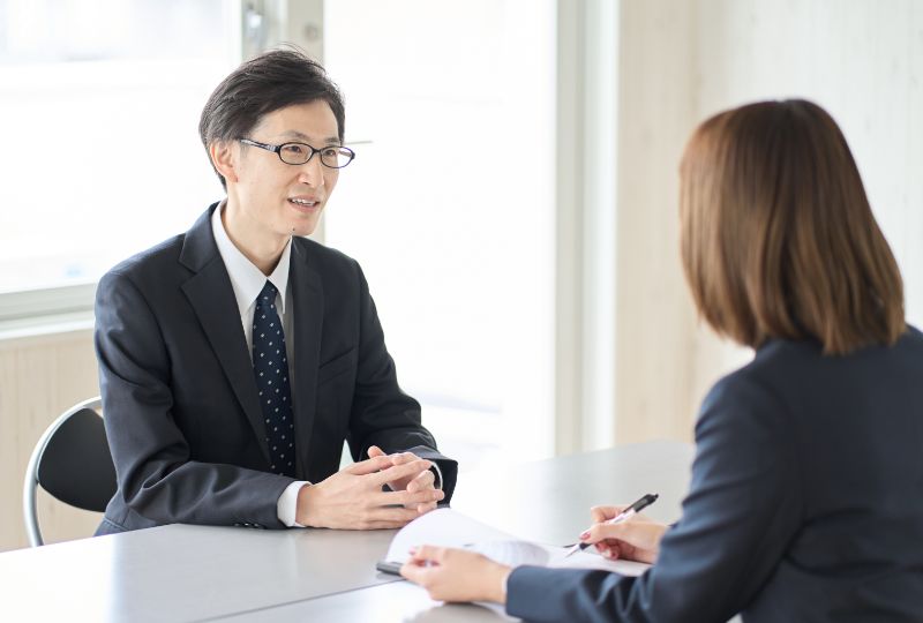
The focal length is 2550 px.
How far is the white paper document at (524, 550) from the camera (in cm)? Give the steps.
Endpoints: (377, 563), (643, 565)
True size ≈ 30.0 cm
Size in the image = √((643 - 377)² + (565 - 563)²) = 266 px
Depth = focal length · true size / size in the image = 2550 · 30.0 / 266 = 287.6 cm
